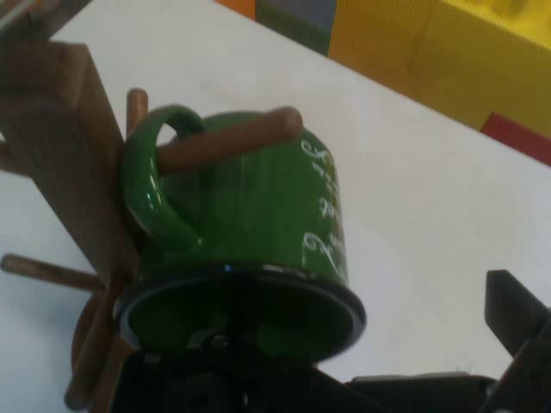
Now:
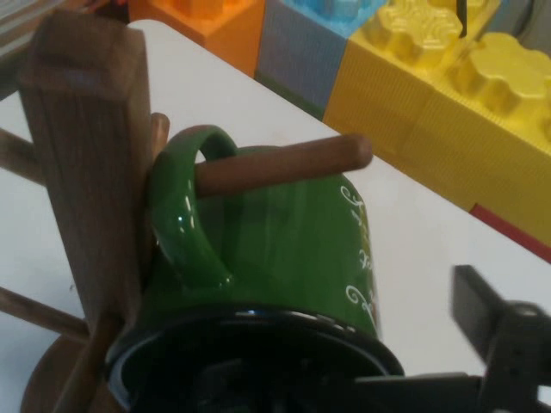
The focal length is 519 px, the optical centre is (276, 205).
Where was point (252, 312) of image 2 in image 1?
[219, 268]
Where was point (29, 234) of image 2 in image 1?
hidden
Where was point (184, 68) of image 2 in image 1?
[176, 17]
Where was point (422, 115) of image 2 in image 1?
[429, 27]
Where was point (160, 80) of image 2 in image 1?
[154, 33]
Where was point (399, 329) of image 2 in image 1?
[404, 249]
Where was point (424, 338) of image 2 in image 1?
[428, 255]
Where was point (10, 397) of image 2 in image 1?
[60, 345]
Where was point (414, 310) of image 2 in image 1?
[418, 230]
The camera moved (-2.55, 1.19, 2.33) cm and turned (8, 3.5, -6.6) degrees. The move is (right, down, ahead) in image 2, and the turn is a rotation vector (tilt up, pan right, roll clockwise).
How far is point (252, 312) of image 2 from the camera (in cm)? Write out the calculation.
In image 1: (219, 268)
Lens distortion: small
Corrected for the turn = (219, 268) rotated by (-8, -3.5, 6.6) degrees = (173, 335)
Shift in x = 173 − 252 = -79 px
Pixels from centre = 173 − 276 = -103 px
Depth = (focal length × move right − pixels from centre × move ahead) ÷ shift = (519 × (-2.55) − (-103) × 2.33) ÷ (-79) = (-1323.45 − (-239.99)) ÷ (-79) = -1083.46 ÷ (-79) = 13.7 cm
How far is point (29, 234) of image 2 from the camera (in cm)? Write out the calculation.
In image 1: hidden, so can't triangulate
Depth ≈ 43.2 cm
